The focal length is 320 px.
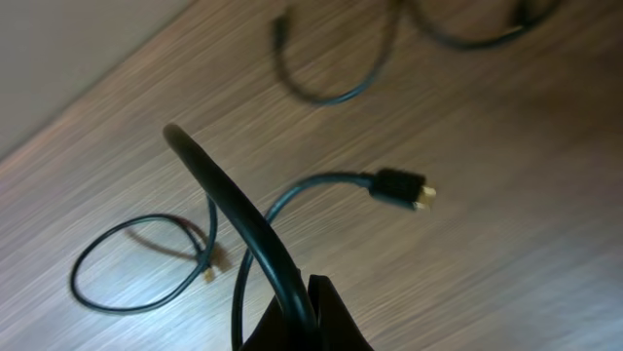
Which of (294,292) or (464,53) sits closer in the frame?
(294,292)

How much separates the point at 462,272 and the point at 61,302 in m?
0.421

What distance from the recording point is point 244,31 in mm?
331

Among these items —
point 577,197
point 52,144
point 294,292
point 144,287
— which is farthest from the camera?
point 52,144

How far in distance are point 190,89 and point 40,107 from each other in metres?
0.165

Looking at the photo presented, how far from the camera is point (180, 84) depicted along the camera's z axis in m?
0.338

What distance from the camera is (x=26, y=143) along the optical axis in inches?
14.24

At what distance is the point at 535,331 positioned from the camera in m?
0.277

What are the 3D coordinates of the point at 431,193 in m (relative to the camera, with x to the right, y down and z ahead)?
(0.116, 0.018, 0.296)

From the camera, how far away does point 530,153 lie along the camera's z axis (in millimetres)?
285

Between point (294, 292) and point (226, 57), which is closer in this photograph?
point (294, 292)

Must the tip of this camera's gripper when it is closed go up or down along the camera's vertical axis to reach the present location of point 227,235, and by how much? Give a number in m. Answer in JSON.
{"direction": "down", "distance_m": 0.027}

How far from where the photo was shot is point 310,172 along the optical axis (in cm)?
31.4

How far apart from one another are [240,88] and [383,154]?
0.526 feet

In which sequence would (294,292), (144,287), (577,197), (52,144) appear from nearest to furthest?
(294,292) → (577,197) → (144,287) → (52,144)

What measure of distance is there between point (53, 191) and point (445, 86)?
0.435m

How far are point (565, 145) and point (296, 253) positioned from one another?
0.266 metres

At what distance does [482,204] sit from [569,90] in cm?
12.9

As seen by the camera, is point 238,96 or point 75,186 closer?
point 238,96

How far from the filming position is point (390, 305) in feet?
0.970

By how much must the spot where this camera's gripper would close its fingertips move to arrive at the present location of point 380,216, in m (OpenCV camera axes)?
(0.069, 0.005, 0.207)

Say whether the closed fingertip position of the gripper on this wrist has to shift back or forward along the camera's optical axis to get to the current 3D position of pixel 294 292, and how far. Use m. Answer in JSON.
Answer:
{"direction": "back", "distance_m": 0.025}

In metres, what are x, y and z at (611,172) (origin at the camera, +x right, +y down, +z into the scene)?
(0.267, -0.002, 0.275)

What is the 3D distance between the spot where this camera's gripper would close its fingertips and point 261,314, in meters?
0.246

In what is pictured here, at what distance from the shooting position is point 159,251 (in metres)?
0.332

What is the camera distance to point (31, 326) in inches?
13.71

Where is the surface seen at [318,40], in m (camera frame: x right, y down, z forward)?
(0.010, -0.136, 0.319)
